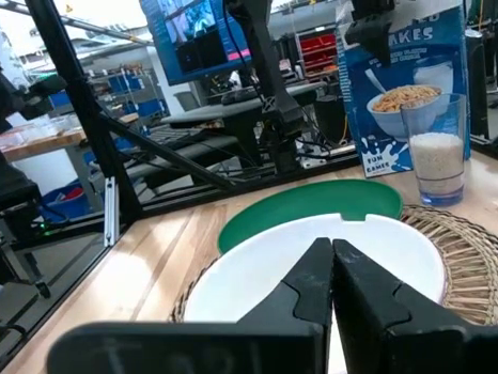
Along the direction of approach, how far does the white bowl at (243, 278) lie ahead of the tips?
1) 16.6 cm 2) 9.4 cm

1) 16.6 cm

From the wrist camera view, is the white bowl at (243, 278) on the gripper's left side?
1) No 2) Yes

2) Yes

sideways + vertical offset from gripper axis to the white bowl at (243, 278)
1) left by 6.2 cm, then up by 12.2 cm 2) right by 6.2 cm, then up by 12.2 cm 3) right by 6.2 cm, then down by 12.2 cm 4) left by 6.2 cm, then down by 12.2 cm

4) left by 6.2 cm, then down by 12.2 cm

